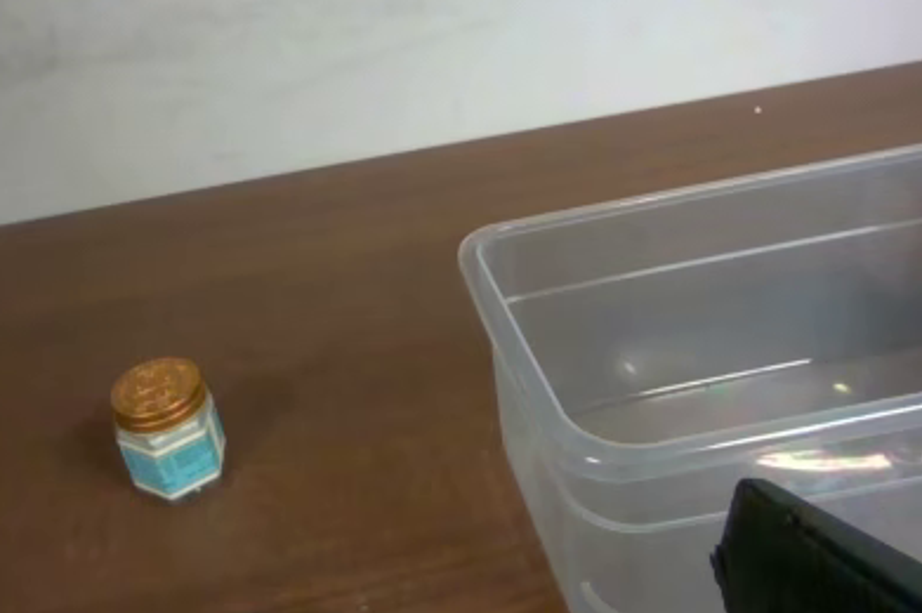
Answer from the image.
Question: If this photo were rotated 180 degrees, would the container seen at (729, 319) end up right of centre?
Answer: No.

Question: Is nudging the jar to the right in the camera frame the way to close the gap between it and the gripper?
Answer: Yes.

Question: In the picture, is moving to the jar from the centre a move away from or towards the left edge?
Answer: Towards.

